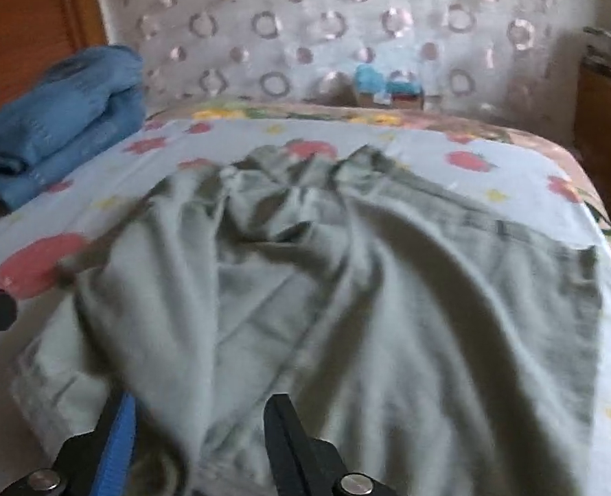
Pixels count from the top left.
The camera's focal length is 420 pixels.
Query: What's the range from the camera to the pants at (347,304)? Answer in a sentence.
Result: It's roughly 212 mm from the lens.
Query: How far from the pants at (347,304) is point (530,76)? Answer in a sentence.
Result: It comes to 2100 mm.
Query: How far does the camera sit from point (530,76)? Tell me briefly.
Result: Estimated at 1758 mm.
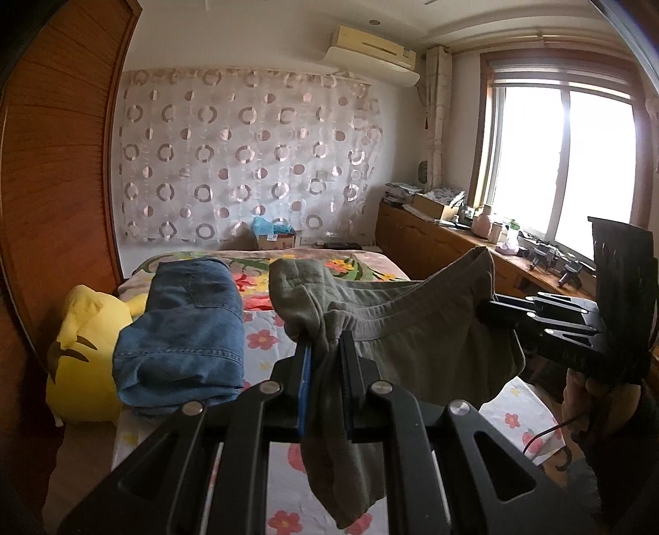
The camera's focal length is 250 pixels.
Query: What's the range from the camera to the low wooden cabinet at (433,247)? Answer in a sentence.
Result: It's roughly 1786 mm from the lens.
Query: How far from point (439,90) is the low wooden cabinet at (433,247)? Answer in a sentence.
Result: It comes to 1463 mm.
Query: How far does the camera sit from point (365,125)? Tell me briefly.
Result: Estimated at 1962 mm.
